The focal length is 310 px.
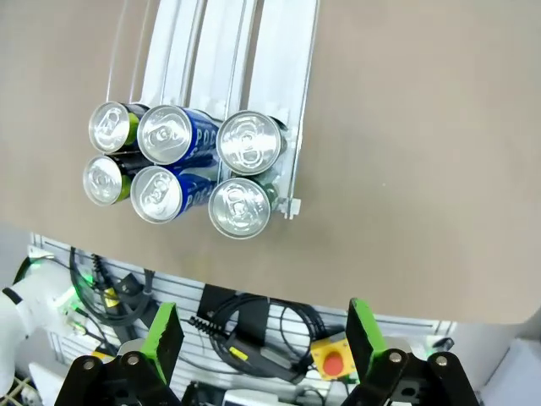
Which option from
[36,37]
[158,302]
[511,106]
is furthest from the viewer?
[158,302]

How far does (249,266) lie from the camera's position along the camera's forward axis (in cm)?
41.6

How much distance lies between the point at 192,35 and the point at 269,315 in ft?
1.675

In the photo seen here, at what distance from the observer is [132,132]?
0.886ft

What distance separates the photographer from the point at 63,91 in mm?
389

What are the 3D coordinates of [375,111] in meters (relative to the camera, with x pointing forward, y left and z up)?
(0.348, -0.127, 0.122)

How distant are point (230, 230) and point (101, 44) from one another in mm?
361

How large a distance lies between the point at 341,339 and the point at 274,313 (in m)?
0.144

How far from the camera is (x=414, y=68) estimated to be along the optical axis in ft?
1.077

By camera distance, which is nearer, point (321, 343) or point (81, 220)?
point (81, 220)

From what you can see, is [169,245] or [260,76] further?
[169,245]

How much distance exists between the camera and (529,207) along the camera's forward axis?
346 mm

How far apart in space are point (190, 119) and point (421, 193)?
0.291 m

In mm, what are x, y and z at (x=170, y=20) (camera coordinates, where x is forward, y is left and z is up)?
(342, 135, 254)

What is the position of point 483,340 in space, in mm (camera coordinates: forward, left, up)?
(1344, -1203, -729)

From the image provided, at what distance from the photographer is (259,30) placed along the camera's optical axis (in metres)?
0.337

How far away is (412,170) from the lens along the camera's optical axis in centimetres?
35.9

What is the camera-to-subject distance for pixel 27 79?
39.1cm

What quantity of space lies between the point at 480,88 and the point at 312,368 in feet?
1.974

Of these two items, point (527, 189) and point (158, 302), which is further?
point (158, 302)

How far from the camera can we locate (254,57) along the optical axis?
34.7 cm

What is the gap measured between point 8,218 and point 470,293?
85.0cm

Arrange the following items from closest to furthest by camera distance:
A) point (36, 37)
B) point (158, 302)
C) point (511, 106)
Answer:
point (511, 106)
point (36, 37)
point (158, 302)
